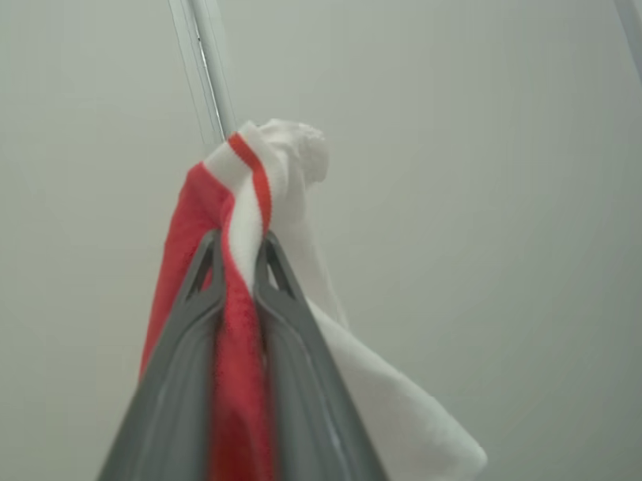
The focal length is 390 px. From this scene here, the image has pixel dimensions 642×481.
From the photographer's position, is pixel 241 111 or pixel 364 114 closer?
pixel 241 111

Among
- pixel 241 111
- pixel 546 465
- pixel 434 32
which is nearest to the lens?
pixel 241 111

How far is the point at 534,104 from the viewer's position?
750 millimetres

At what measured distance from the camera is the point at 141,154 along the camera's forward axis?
456 millimetres

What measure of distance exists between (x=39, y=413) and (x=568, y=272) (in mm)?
843

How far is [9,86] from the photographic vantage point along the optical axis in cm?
38.5

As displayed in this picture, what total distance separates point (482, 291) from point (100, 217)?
1.960 ft

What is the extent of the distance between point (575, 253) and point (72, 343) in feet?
2.705

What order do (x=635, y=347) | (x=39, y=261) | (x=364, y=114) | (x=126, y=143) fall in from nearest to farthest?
(x=39, y=261), (x=126, y=143), (x=364, y=114), (x=635, y=347)

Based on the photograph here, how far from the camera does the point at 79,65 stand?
424mm

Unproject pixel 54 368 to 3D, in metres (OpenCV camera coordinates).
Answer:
(-0.299, 0.148, 0.399)

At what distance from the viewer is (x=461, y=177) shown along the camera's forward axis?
0.682 meters

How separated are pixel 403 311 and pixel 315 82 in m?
0.371

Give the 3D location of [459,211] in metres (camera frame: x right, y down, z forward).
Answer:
(0.221, -0.048, 0.680)

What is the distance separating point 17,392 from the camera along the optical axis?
38.0 cm

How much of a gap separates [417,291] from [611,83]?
0.610 metres

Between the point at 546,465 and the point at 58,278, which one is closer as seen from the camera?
the point at 58,278

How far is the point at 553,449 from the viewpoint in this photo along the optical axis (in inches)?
29.56

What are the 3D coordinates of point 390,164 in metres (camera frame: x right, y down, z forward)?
(0.107, -0.118, 0.628)

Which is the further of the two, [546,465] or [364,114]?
[546,465]

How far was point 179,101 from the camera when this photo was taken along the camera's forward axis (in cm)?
48.3

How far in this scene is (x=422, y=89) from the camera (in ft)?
2.138

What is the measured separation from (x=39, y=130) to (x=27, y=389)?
29.8 centimetres
